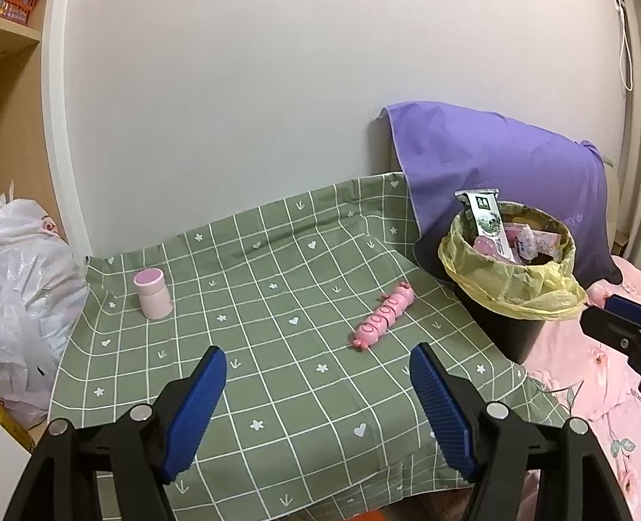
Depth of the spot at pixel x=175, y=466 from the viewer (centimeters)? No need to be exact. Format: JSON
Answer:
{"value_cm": 6}
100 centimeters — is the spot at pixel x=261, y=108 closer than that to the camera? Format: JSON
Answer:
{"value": true}
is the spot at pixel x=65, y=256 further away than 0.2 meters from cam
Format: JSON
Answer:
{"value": true}
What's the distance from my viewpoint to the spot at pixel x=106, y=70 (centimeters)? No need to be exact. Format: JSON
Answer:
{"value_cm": 34}
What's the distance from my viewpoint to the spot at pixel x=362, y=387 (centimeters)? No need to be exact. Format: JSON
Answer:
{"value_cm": 34}
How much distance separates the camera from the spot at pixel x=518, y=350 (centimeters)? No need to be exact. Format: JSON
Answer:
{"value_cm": 45}
